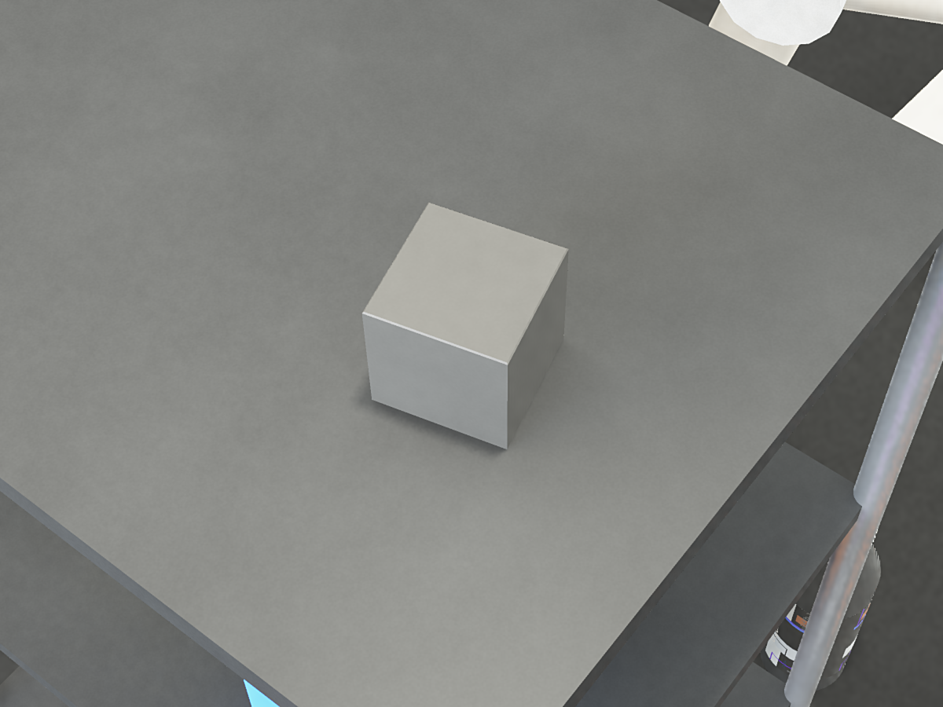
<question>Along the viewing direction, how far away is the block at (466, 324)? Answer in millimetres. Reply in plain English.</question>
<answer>From where the picture was taken, the block at (466, 324) is about 380 mm away.</answer>
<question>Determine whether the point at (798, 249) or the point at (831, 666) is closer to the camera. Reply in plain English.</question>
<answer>Of the point at (798, 249) and the point at (831, 666), the shallower in depth is the point at (798, 249).</answer>
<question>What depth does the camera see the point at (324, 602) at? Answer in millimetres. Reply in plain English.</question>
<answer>The distance between the lens and the point at (324, 602) is 380 mm.</answer>
